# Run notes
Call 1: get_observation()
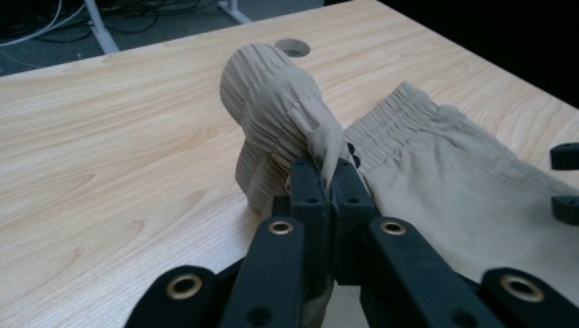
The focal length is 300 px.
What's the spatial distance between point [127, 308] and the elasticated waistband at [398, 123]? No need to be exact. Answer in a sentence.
Going straight from point [127, 308] to the elasticated waistband at [398, 123] covers 283 mm.
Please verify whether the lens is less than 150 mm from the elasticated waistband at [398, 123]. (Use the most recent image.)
Nope.
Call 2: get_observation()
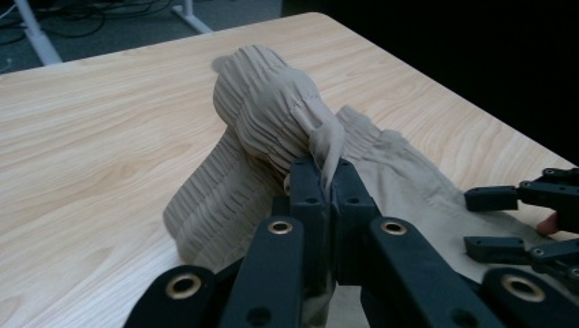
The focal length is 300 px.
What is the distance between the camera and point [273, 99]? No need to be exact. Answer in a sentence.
From where the picture was taken, point [273, 99] is about 116 mm away.
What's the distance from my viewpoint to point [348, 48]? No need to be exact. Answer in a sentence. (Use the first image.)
The z-distance from the camera to point [348, 48] is 423 mm.
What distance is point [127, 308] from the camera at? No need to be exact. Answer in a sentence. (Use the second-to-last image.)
The depth of point [127, 308] is 184 mm.
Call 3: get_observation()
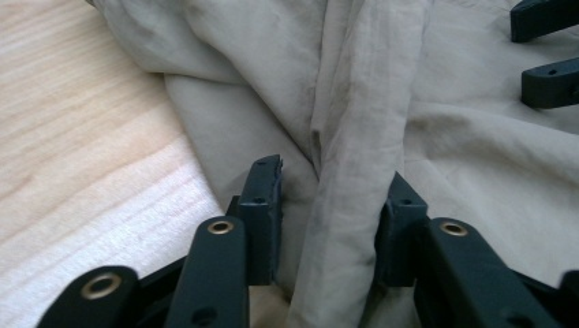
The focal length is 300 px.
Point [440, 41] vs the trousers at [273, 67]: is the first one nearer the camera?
Nope.
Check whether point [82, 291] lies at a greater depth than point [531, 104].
Nope.
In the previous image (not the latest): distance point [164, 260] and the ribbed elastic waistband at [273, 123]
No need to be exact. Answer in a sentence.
The distance from point [164, 260] to the ribbed elastic waistband at [273, 123] is 144 mm.
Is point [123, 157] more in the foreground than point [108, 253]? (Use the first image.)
Nope.
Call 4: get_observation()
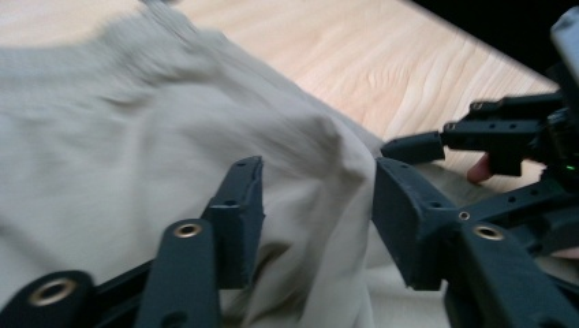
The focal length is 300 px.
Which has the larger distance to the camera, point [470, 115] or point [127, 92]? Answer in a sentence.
As for point [470, 115] and point [127, 92], the farther away is point [127, 92].
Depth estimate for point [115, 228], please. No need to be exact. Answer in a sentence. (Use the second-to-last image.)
Point [115, 228] appears at a camera distance of 117 mm.
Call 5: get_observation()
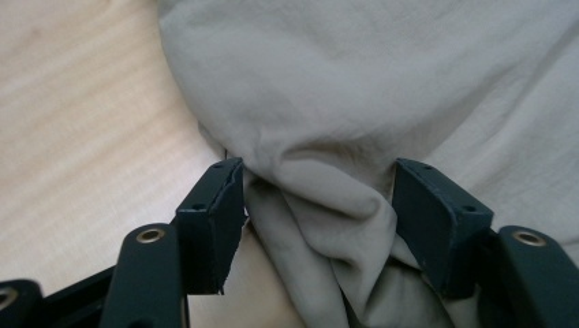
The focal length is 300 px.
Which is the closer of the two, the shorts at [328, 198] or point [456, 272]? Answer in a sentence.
Of the shorts at [328, 198] and point [456, 272], the one in front from the camera's view is point [456, 272].
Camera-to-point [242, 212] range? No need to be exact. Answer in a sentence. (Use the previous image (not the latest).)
Point [242, 212] lies at roughly 74 mm from the camera.
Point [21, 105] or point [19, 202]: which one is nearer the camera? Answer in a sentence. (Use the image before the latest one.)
Looking at point [21, 105] and point [19, 202], what sits nearer the lens is point [19, 202].
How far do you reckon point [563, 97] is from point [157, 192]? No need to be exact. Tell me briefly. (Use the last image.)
Straight-line distance, point [563, 97] to point [157, 192]: 170 mm.
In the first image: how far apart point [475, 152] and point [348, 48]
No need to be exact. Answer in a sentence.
The 3D distance between point [475, 152] and point [348, 48] comes to 225 mm.
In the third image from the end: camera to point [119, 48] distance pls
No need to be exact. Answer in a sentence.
Point [119, 48] sits 159 mm from the camera.
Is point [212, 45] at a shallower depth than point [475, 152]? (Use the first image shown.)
Nope.
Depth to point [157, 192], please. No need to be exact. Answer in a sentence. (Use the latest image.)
Point [157, 192] sits 120 mm from the camera.
